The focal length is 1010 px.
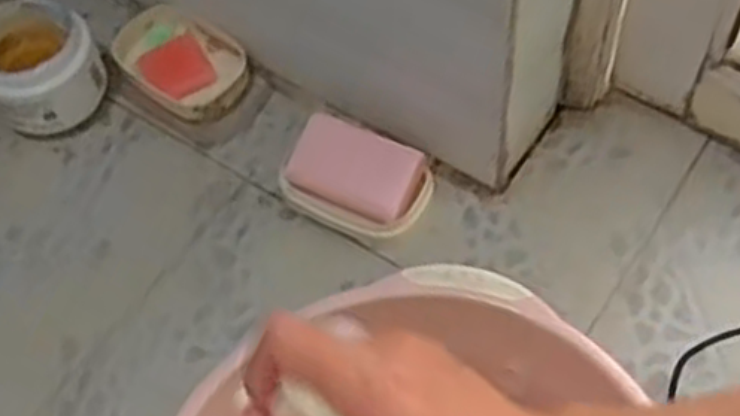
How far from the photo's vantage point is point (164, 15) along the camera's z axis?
93.2cm

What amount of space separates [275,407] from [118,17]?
27.65 inches

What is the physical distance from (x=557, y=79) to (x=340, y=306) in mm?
303

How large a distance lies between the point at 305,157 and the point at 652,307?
11.81 inches

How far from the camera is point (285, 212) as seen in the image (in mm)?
836

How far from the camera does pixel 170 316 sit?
0.79m

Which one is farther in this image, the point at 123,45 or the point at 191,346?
the point at 123,45

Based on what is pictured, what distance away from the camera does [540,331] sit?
62.9cm

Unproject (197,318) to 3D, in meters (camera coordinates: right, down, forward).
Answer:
(-0.133, 0.085, 0.786)

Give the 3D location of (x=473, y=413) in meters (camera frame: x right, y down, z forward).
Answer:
(0.038, 0.075, 0.372)

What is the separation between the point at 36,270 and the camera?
2.687 ft

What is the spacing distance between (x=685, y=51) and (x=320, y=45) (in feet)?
0.98

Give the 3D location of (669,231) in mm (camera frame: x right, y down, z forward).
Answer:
(239, 19, 805)

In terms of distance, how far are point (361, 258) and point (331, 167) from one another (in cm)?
7.9

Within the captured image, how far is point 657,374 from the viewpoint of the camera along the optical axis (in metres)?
0.74

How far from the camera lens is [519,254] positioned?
802 millimetres

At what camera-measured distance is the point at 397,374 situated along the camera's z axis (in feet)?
1.24

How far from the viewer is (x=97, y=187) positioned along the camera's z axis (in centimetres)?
86.4

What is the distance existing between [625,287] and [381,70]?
0.25 metres
